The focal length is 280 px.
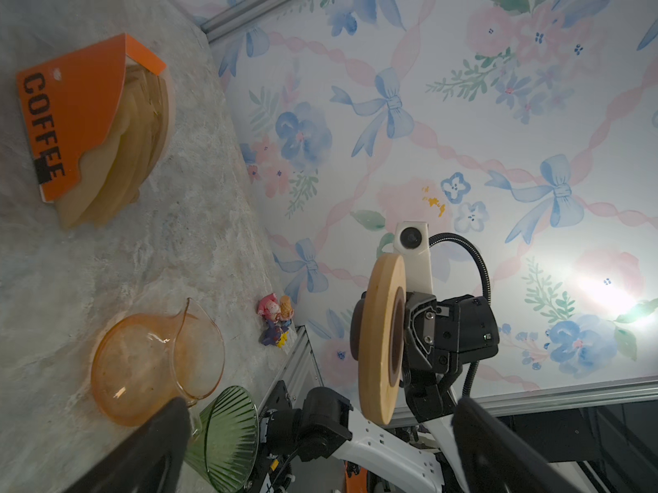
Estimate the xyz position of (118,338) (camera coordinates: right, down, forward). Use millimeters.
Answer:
(-220, 90, 283)

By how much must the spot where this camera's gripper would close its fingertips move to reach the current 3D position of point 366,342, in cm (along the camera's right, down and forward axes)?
(2.0, -0.8, 4.3)

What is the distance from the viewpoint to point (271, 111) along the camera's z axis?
697 mm

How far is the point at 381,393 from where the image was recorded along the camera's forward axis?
0.439 ft

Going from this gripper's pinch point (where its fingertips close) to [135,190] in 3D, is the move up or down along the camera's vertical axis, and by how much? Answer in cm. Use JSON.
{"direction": "up", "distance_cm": 10.8}

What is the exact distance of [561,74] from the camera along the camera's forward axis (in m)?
0.58

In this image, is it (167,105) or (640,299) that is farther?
(640,299)

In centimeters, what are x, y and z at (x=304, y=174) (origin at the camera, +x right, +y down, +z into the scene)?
(-6.5, -17.1, 70.7)

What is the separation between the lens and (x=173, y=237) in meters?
0.39

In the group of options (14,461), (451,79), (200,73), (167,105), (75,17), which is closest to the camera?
(14,461)

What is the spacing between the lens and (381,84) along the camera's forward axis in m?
0.64

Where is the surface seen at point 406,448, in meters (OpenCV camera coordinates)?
(0.129, 0.315, 0.455)

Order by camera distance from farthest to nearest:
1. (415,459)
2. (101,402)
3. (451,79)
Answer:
(451,79), (415,459), (101,402)

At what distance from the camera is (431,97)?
2.056 feet

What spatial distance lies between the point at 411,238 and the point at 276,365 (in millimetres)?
424

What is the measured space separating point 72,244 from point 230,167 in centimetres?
37.1

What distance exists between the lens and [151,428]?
0.07 m

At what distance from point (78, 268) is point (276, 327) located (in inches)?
13.91

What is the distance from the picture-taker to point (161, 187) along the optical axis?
0.39m

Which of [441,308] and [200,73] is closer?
[441,308]

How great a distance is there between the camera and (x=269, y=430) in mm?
457

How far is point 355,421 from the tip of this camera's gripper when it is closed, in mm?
418

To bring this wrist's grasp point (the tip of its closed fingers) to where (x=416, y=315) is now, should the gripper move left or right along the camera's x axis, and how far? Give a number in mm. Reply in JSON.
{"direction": "right", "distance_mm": 82}

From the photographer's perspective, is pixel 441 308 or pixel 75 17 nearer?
pixel 441 308

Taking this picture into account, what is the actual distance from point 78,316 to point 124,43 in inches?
9.15

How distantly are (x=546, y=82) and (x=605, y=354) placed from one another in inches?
23.30

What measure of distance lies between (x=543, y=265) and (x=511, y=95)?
0.36 m
